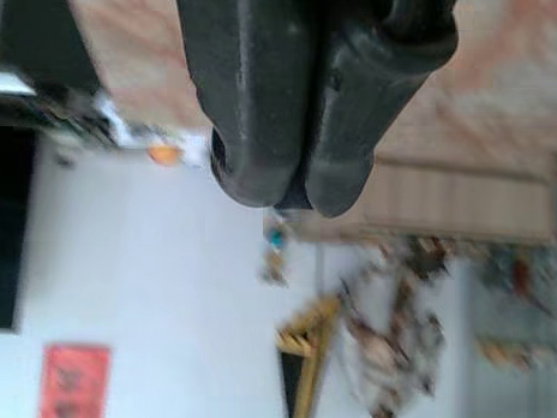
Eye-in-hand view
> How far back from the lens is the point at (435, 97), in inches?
27.2 in.
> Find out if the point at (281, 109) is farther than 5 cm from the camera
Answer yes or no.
Yes.
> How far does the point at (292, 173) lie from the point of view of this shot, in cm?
8.6 cm.
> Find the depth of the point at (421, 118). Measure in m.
0.786 m.
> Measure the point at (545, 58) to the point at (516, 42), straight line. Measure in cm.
6.2 cm.
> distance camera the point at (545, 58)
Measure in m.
0.549 m.
